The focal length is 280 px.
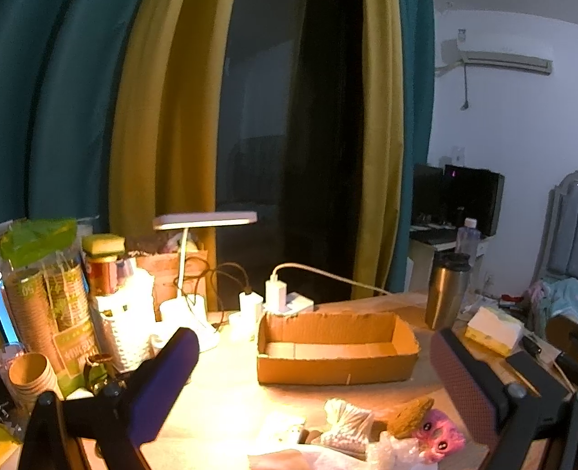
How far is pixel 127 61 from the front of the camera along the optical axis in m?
0.456

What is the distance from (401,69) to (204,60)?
34.88 inches

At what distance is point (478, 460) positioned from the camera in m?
0.208

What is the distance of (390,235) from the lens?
1.150 metres

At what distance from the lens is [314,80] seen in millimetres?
1117

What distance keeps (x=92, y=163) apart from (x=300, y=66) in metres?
0.927

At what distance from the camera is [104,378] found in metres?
0.336

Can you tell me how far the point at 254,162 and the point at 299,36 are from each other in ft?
2.126

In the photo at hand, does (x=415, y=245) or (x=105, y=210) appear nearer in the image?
(x=105, y=210)

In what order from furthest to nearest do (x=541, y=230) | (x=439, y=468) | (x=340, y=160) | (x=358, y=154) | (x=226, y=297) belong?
(x=541, y=230)
(x=340, y=160)
(x=358, y=154)
(x=226, y=297)
(x=439, y=468)

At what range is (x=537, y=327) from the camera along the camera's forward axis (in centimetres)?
97.2

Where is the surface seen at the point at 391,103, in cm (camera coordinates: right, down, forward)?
(40.7, -54.7, 99.6)

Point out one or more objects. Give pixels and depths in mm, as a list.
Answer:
- empty cardboard box (336, 350): 484 mm
- table (222, 413): 334 mm

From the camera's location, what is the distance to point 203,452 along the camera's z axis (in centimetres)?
26.0

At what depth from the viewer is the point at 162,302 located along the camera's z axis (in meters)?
0.500

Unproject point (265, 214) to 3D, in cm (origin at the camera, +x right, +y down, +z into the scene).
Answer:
(-9.3, -8.0, 108.6)

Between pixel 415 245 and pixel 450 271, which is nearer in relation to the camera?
pixel 450 271

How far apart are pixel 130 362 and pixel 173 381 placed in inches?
15.89
